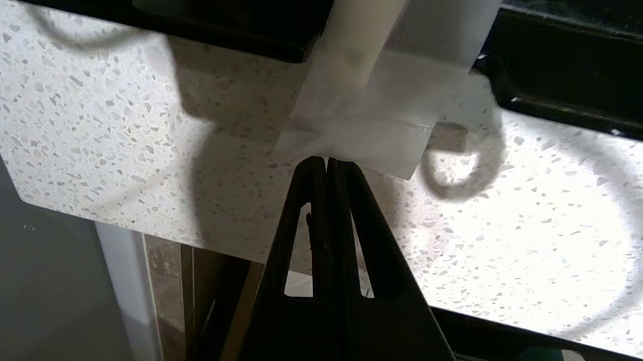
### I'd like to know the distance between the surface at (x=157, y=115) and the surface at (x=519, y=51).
135 mm

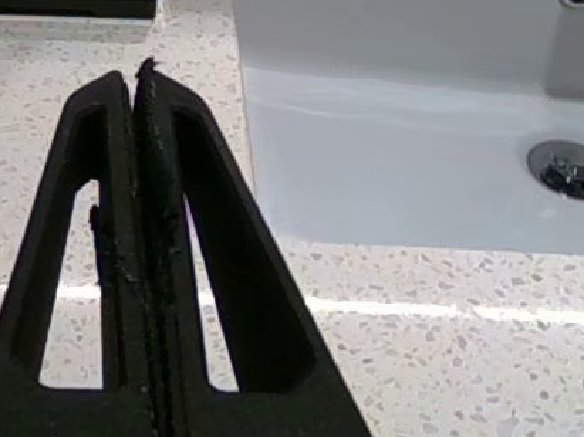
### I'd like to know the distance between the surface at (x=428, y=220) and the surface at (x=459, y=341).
256 mm

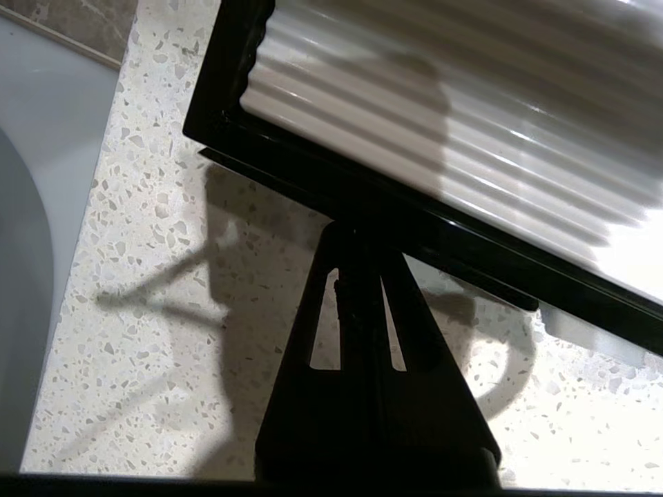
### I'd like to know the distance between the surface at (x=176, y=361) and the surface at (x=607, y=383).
170 mm

